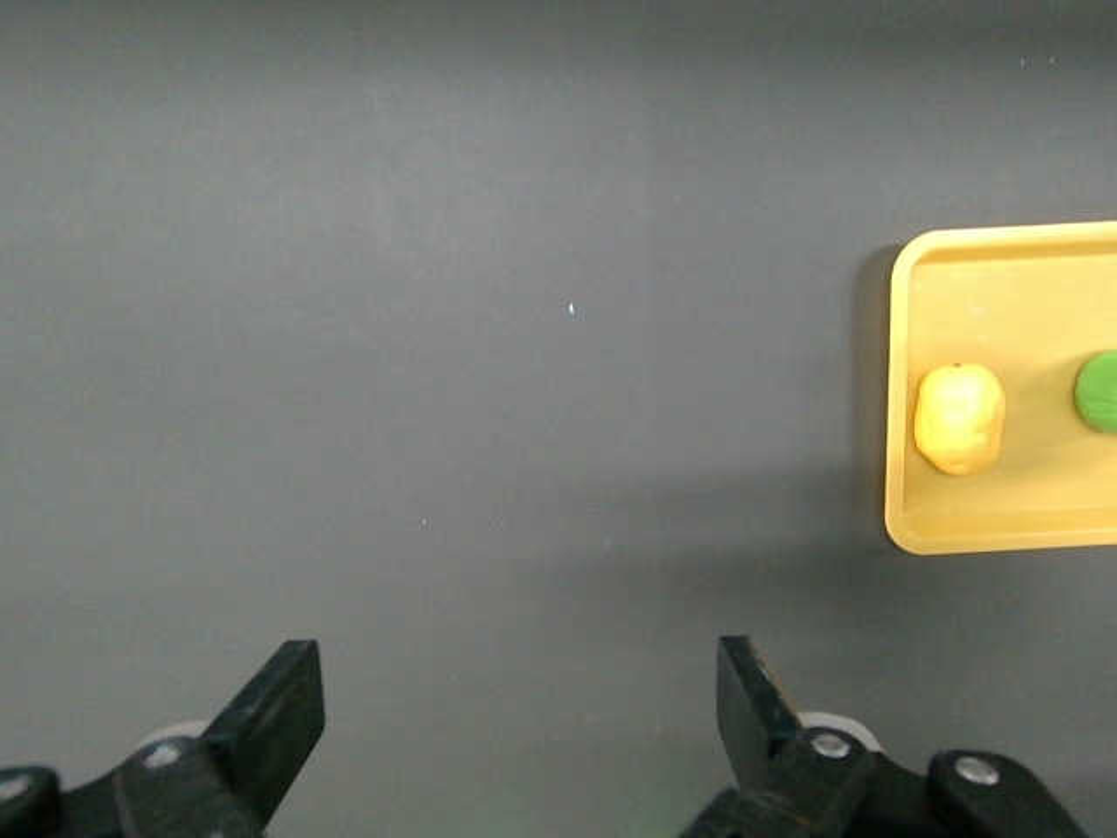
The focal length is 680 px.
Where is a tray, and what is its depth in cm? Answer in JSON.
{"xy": [1018, 301], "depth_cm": 55.0}
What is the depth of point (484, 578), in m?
0.584
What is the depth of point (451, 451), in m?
0.567
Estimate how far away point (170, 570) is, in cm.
58.0
